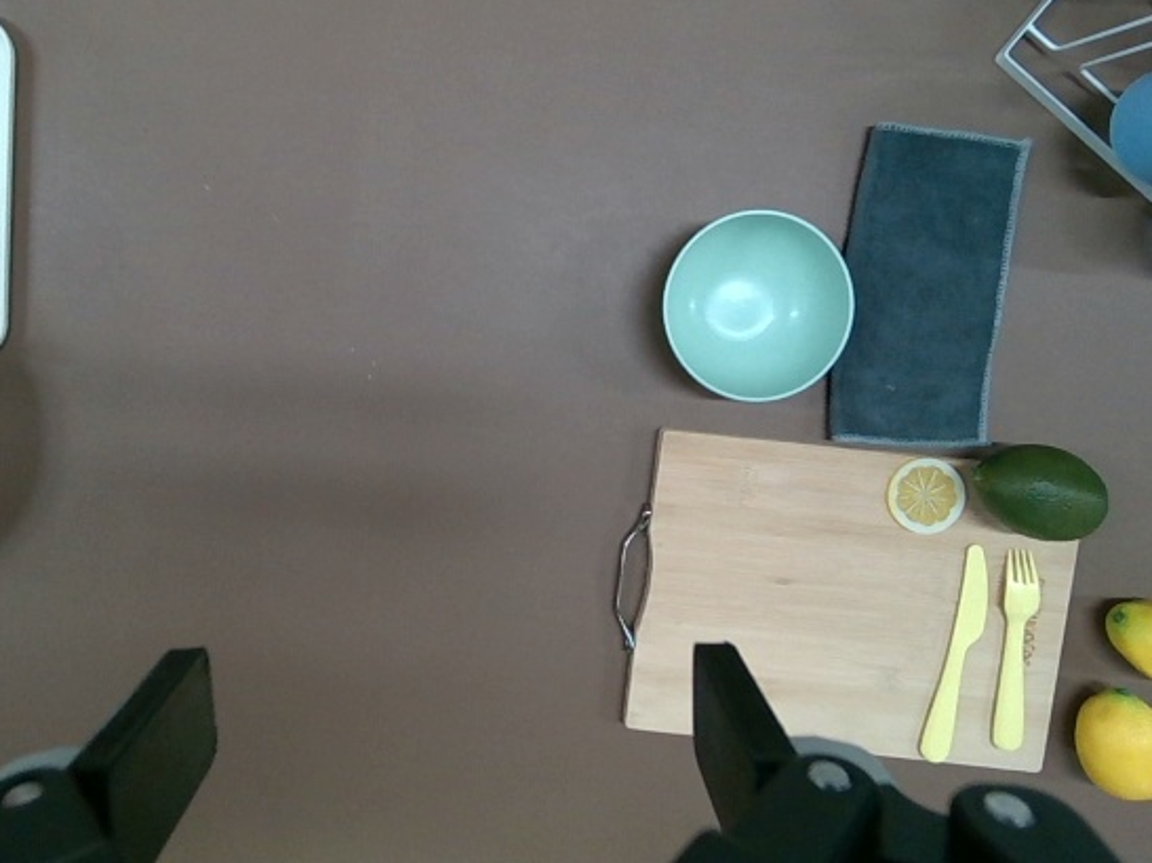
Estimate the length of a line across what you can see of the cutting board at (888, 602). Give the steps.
True span ≈ 32.5 cm
Edges: (649, 577), (1064, 622)
Span in pixels = √((1064 - 649)² + (622 - 577)²) = 417 px
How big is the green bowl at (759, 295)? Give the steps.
True span ≈ 13.5 cm
Edges: (759, 211), (759, 400)
Span in pixels = 400 - 211 = 189 px
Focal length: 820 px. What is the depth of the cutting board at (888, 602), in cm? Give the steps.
Distance from the camera = focal length × true span / span in pixels = 820 × 32.5 / 417 = 63.9 cm
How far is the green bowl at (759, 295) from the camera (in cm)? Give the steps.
Distance from the camera = focal length × true span / span in pixels = 820 × 13.5 / 189 = 58.6 cm
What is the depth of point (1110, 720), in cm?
61.2
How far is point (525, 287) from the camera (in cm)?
61.8
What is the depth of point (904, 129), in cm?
60.3
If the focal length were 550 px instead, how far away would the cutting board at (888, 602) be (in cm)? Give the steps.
Distance from the camera = focal length × true span / span in pixels = 550 × 32.5 / 417 = 42.9 cm
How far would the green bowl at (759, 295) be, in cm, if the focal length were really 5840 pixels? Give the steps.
Distance from the camera = focal length × true span / span in pixels = 5840 × 13.5 / 189 = 417.1 cm
